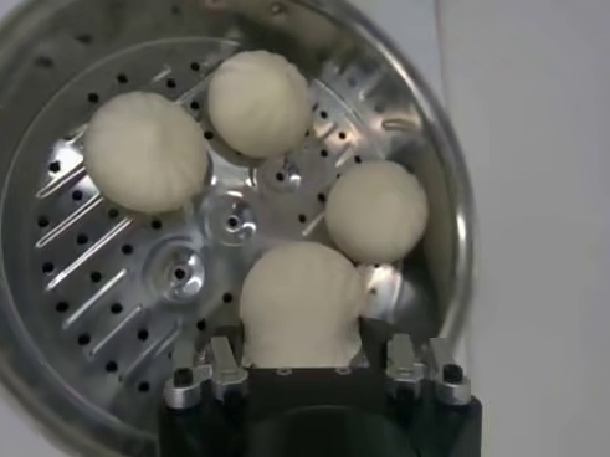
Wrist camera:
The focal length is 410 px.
So how far away from us is pixel (338, 198) in this picture in m? Leave out the unit.
Answer: 0.292
So how far away from us is pixel (398, 102) in this picture in m? Leave out the unit.
Answer: 0.300
So how far away from us is pixel (109, 90) in this picture in m? Leave out the unit.
Answer: 0.276
